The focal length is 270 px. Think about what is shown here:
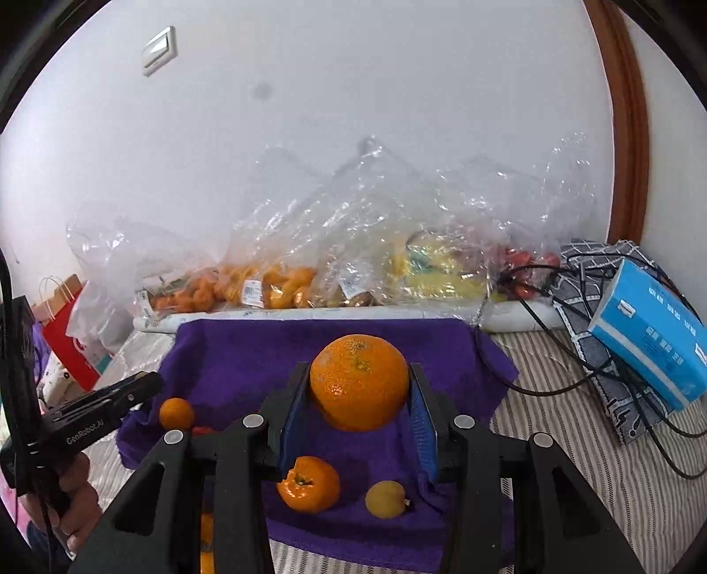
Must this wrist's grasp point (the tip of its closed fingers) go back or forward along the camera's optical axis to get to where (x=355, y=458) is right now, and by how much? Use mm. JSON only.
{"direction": "forward", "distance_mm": 58}

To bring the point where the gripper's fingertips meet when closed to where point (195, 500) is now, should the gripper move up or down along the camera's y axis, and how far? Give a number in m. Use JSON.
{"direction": "down", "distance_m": 0.019}

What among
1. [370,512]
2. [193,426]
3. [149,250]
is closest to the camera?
[370,512]

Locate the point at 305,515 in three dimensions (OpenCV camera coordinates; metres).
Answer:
(-0.039, 0.157, 0.150)

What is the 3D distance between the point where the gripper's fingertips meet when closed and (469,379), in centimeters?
11.1

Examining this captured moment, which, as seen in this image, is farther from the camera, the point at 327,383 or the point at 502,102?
the point at 502,102

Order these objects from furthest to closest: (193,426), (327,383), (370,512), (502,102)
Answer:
(502,102) → (193,426) → (370,512) → (327,383)

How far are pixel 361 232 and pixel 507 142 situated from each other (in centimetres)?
26.3

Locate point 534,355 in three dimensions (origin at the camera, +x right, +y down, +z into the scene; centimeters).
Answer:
(18.1, 5.7, 23.5)

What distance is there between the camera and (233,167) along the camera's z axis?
368 millimetres

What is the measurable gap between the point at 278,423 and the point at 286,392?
0.059 feet

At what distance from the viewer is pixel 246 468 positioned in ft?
0.181

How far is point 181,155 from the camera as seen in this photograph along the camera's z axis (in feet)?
1.163

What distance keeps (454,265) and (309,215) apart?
0.676 ft

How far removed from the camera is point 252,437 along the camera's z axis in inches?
2.70

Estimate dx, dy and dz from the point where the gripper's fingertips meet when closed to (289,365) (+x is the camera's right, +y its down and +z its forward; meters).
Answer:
(-0.076, 0.034, 0.152)

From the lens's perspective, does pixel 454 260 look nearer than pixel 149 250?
Yes

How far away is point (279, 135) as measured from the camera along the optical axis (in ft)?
1.107

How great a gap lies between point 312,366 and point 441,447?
0.203 feet

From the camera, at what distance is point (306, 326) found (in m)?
0.290

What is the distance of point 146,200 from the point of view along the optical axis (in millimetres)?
405

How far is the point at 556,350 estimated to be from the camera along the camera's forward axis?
231mm

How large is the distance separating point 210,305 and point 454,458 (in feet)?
1.479

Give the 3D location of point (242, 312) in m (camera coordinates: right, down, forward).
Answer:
(-0.152, 0.016, 0.333)

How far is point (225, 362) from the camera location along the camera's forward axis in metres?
0.298

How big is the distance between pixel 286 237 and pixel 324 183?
94mm
